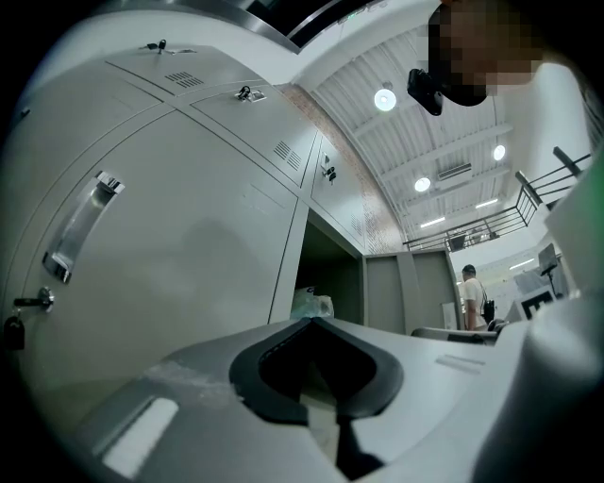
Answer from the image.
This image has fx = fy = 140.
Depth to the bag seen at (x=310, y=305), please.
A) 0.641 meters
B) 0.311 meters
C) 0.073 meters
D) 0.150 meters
B
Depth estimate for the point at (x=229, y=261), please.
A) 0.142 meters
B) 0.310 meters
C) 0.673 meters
A
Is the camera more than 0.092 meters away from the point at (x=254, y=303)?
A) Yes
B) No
A
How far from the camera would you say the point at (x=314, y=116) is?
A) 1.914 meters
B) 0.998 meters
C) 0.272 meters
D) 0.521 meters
A
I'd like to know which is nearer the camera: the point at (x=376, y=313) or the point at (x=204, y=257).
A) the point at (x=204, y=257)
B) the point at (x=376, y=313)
A
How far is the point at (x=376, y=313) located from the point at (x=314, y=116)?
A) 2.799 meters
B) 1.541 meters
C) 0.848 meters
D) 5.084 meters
A
